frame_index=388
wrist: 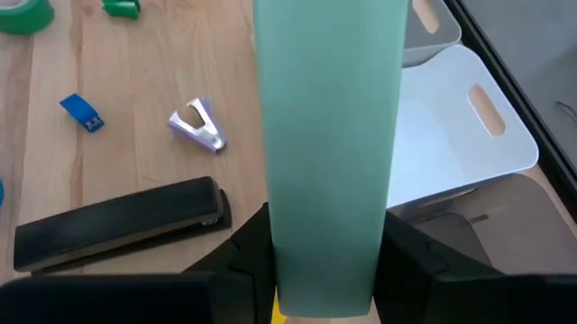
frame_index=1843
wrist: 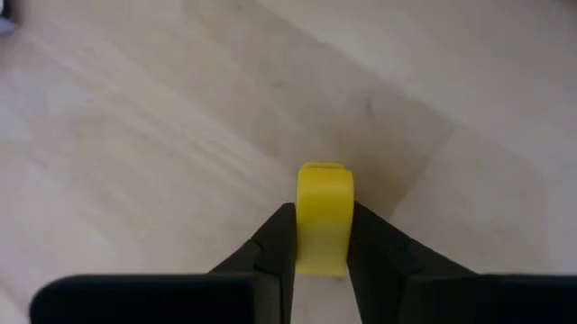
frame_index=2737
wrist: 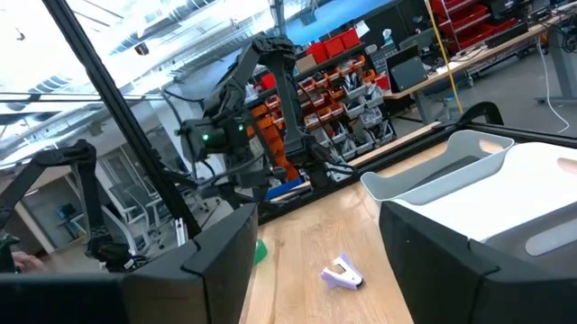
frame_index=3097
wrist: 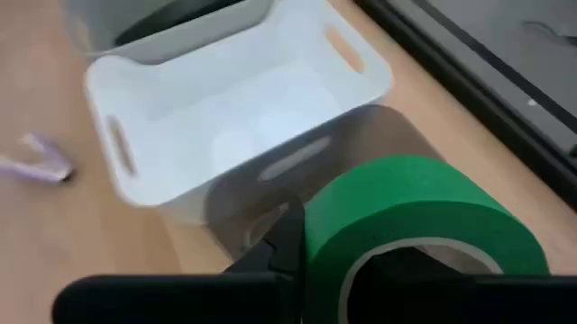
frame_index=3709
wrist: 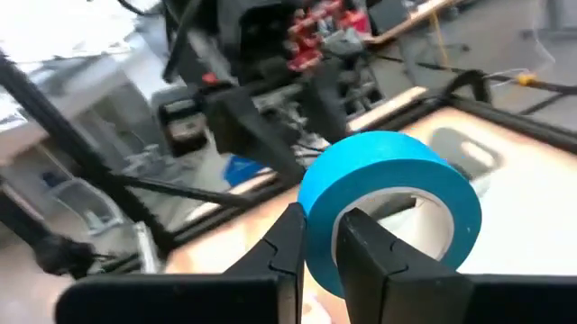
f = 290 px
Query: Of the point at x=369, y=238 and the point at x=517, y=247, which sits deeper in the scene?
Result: the point at x=517, y=247
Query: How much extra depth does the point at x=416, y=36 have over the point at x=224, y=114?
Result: roughly 319.5 cm
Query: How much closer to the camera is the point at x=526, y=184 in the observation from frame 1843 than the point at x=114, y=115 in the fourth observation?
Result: 11.1 cm
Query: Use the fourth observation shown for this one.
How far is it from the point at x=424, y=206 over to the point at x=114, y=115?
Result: roughly 21.4 cm
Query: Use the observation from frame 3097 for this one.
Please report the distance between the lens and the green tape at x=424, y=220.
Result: roughly 6.5 cm
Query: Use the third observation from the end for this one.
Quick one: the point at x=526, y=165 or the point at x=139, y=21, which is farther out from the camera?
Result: the point at x=139, y=21
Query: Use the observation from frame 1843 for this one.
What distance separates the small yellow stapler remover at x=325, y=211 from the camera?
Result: roughly 8.6 cm
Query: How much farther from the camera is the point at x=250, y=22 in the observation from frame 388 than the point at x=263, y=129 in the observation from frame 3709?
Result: 16.6 cm
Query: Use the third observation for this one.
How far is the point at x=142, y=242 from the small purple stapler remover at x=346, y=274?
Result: roughly 364.0 cm
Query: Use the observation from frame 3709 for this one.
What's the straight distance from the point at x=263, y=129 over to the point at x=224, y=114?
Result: roughly 2.9 cm
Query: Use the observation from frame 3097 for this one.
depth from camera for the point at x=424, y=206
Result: roughly 6.3 cm
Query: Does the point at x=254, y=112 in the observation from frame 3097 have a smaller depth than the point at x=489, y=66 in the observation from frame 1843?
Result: no
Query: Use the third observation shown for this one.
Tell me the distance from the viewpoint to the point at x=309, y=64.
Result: roughly 226.6 cm
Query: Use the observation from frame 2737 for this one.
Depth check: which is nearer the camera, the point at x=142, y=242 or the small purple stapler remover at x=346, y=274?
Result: the small purple stapler remover at x=346, y=274
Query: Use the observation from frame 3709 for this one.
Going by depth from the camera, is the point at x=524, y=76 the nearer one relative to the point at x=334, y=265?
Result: no
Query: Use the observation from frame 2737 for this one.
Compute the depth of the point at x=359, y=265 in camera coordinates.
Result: roughly 41.9 cm
